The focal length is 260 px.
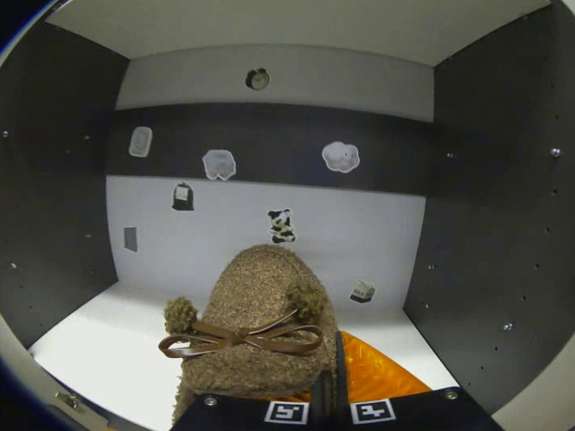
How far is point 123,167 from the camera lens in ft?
1.090

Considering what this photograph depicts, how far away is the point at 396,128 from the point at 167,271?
414 millimetres

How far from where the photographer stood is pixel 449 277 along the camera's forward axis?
0.245m

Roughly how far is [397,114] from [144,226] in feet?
1.341

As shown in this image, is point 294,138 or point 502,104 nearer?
point 502,104

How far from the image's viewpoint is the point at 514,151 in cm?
14.3

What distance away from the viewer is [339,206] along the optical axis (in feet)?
1.085

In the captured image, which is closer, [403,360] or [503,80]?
[503,80]

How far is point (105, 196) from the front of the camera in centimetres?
34.5

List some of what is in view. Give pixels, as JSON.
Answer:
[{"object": "brown fuzzy shoe", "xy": [259, 309]}]

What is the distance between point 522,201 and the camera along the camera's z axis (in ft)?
0.446

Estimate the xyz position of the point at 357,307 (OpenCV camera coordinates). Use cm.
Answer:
(10.8, 16.8, 37.5)

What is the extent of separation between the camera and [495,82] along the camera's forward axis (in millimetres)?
149

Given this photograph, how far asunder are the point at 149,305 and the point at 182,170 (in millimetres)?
242

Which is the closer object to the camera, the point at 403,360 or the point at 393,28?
the point at 393,28

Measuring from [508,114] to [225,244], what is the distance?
0.377 m

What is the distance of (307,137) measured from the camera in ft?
1.017

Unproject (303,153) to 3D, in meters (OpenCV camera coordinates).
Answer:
(0.019, -0.090, 0.316)
